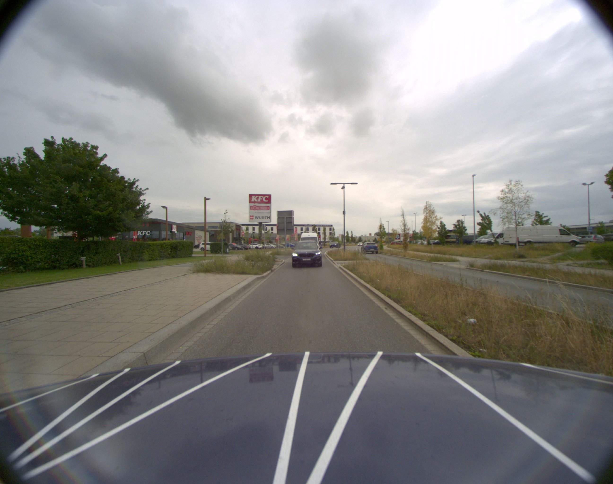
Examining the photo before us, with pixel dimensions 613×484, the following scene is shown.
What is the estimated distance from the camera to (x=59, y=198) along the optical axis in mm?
9158

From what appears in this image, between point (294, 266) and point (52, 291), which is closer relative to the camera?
point (52, 291)

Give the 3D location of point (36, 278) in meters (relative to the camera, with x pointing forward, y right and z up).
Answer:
(7.79, -9.82, -1.25)

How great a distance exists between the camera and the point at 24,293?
19.5 ft

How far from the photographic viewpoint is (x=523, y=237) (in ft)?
81.4

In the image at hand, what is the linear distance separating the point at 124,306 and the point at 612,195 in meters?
14.6

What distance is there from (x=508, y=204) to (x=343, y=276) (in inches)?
740

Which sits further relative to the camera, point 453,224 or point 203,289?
point 453,224

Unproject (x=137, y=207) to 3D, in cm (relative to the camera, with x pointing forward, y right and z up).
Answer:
(1185, -937, 202)

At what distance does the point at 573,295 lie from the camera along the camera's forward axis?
671cm

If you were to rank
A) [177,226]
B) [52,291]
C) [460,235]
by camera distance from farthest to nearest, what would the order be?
[177,226] > [460,235] > [52,291]

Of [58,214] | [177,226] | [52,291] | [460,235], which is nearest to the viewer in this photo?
[52,291]

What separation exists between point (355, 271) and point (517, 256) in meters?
16.0

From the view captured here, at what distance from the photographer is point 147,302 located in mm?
5371

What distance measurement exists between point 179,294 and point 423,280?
24.6 feet

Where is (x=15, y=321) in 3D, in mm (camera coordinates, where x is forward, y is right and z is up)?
(4030, -5470, -1435)

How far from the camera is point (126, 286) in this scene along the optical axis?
23.9 feet

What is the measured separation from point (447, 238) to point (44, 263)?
5036 cm

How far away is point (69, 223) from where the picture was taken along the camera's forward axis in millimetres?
11239

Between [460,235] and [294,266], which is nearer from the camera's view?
[294,266]

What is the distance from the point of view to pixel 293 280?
963cm

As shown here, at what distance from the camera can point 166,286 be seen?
7.27 metres

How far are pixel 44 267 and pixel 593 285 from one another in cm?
2100
